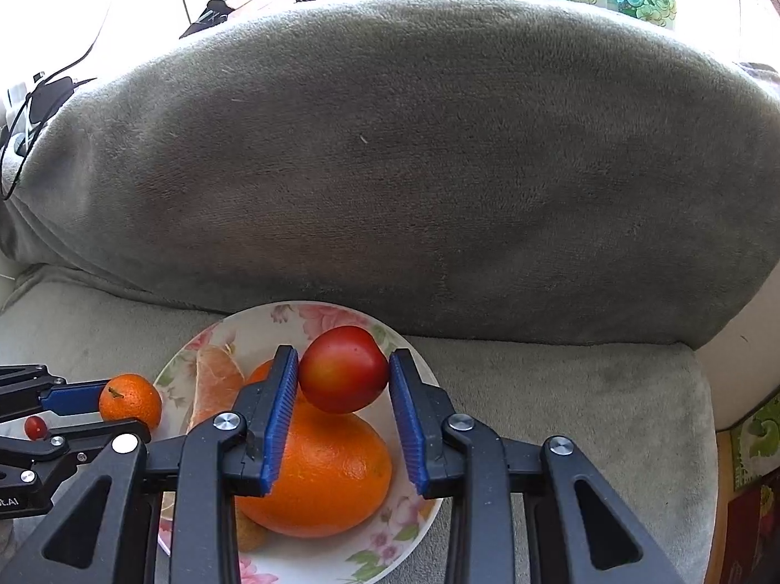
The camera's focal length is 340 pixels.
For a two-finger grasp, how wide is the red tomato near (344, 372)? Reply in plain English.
Close to 0.032 metres.

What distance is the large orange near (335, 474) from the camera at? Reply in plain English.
Approximately 0.114 metres.

